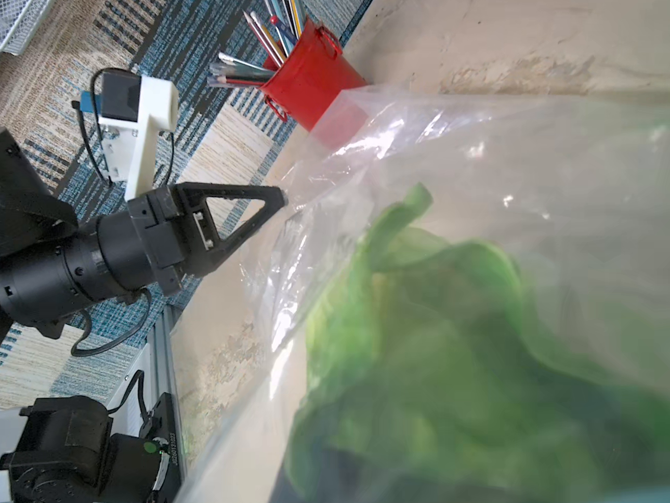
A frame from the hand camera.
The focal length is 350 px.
depth to the point at (646, 74):
0.217 metres
depth to the point at (140, 240):
0.225 metres
depth to the point at (109, 427):
0.387 metres
depth to the point at (69, 285):
0.236 metres
depth to the point at (575, 2):
0.278 metres
depth to the point at (580, 99):
0.238 metres
spatial distance the point at (646, 74) to the point at (69, 285):
0.391 metres
